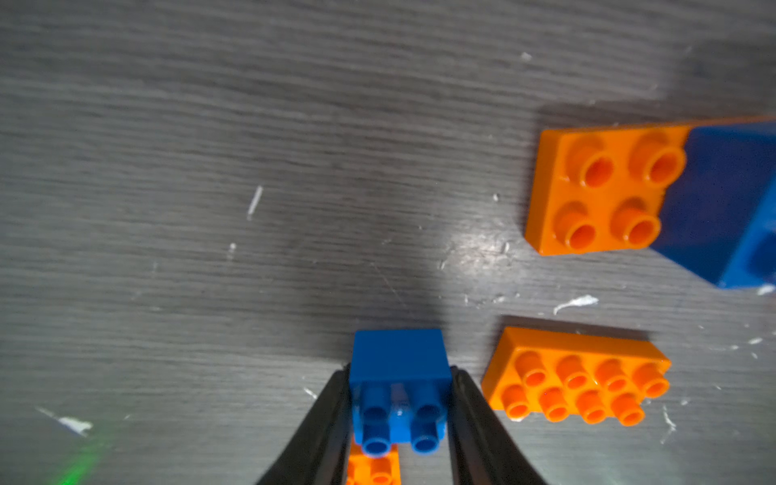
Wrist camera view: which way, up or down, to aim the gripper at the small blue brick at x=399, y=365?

Up from the camera's view.

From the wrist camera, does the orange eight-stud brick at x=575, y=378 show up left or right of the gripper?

Right, no doubt.

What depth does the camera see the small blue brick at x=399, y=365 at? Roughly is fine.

It's 8 cm away.

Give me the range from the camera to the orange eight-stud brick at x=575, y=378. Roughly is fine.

Somewhere near 10 cm.

